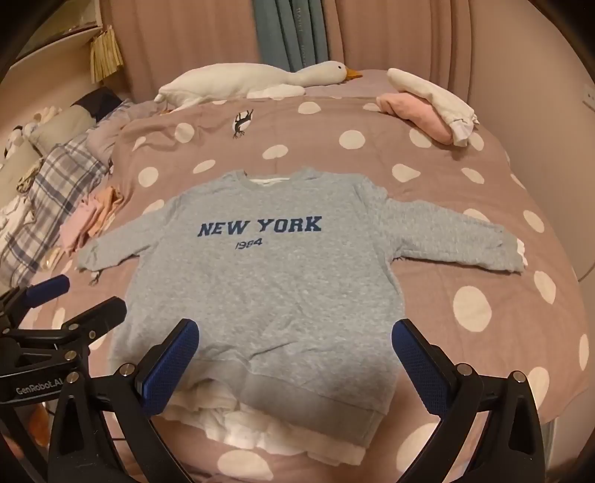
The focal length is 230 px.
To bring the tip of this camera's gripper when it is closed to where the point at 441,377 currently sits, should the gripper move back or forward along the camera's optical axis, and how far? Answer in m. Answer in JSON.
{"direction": "back", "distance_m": 0.069}

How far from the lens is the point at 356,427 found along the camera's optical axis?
0.556 ft

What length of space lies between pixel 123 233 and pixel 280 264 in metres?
0.41

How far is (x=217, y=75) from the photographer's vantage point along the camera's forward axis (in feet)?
1.93

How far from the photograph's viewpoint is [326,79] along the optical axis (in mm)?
779

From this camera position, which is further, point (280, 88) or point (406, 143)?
point (280, 88)

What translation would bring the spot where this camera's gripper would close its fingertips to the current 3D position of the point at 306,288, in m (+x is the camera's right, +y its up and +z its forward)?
(0.010, -0.006, 0.156)

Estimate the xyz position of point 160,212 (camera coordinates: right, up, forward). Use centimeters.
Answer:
(-29.3, 9.0, 42.5)

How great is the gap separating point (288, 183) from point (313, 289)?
0.24m

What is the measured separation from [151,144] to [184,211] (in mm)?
381

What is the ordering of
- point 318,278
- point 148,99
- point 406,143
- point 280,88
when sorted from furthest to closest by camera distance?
point 148,99 > point 280,88 > point 406,143 > point 318,278

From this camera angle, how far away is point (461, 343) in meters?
0.21

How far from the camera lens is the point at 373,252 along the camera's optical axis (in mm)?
299

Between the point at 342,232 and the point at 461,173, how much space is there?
36.5 centimetres

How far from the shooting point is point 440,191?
38.0 centimetres

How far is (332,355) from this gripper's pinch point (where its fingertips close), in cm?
12.8

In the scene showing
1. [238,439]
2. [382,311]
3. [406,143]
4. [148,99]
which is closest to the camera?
[238,439]

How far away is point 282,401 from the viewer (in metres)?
0.20

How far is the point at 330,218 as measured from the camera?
35.8cm

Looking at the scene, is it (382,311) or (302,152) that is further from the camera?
(302,152)

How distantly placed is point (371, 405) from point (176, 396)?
8.24 inches

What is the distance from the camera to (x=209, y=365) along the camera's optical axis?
0.729ft

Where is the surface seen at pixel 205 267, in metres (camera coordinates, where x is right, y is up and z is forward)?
(-0.138, -0.019, 0.328)

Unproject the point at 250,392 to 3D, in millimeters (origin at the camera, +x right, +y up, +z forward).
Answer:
(-48, -141, 200)

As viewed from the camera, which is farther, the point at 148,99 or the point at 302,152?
the point at 148,99

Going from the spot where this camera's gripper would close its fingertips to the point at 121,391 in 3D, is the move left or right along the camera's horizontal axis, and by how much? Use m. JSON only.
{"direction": "left", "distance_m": 0.058}

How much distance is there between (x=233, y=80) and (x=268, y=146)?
0.36m
